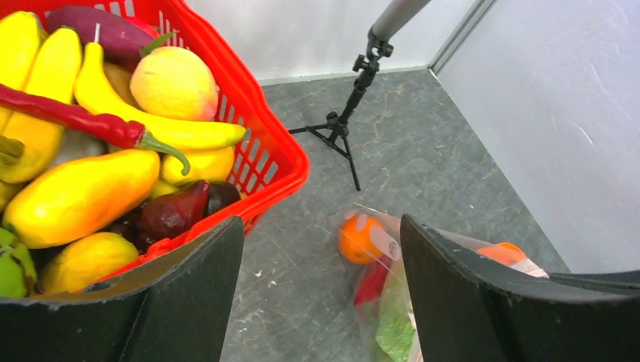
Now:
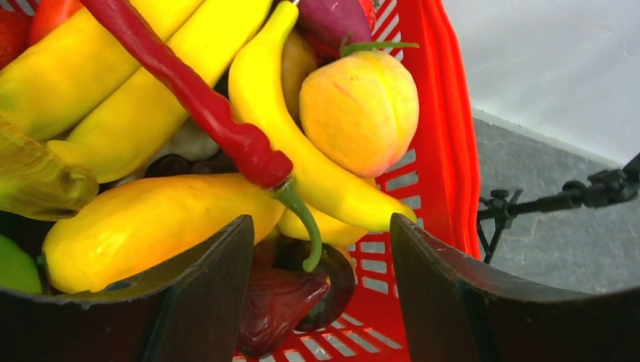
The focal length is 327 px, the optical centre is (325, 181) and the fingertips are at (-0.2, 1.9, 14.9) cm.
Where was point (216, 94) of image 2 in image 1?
[73, 105]
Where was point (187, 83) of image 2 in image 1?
[49, 105]
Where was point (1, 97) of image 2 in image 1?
out of view
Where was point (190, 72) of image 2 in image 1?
[48, 99]
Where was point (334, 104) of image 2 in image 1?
[150, 82]
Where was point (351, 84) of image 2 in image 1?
[153, 67]
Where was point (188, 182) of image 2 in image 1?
[84, 159]
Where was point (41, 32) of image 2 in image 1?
out of view
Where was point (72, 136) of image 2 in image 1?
out of view
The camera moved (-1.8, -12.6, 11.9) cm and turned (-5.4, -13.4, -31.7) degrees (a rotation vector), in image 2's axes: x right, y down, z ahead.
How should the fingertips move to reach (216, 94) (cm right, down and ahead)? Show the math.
Same point in image 1: (73, 105)
Lens distortion: small
Corrected for the turn = (73, 105) rotated by (5.4, 13.4, 31.7) degrees = (243, -10)
Disparity in y = -10 - 94 = -104 px
Pixels from centre = -10 - 181 = -191 px
Depth = (focal length · move down - pixels from centre · move ahead) / disparity = (327 · (-12.6) - (-191) · 11.9) / (-104) = (-4120.2 - (-2272.9)) / (-104) = -1847.3 / (-104) = 17.8 cm
Right of the camera = (x - centre x) · depth / focal length = (216 - 325) · 17.8 / 327 = -5.9 cm
Down from the camera = (y - centre y) · depth / focal length = (94 - 181) · 17.8 / 327 = -4.7 cm
Offset = (right, down, depth) - fingertips = (-5.9, -4.7, 17.8) - (-0.2, 1.9, 14.9) = (-5.7, -6.6, 2.9) cm
Would closing now pinch that exact spot? no
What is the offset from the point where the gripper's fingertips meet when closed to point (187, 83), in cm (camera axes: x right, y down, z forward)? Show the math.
Same point in image 1: (49, 105)
Lens distortion: small
Corrected for the turn = (49, 105) rotated by (5.4, 13.4, 31.7) degrees = (226, -19)
Disparity in y = -19 - 83 = -102 px
Pixels from centre = -19 - 181 = -200 px
Depth = (focal length · move down - pixels from centre · move ahead) / disparity = (327 · (-12.6) - (-200) · 11.9) / (-102) = (-4120.2 - (-2380)) / (-102) = -1740.2 / (-102) = 17.1 cm
Right of the camera = (x - centre x) · depth / focal length = (187 - 325) · 17.1 / 327 = -7.2 cm
Down from the camera = (y - centre y) · depth / focal length = (83 - 181) · 17.1 / 327 = -5.1 cm
Offset = (right, down, depth) - fingertips = (-7.2, -5.1, 17.1) - (-0.2, 1.9, 14.9) = (-7.0, -7.0, 2.2) cm
Would closing now pinch that exact spot? no
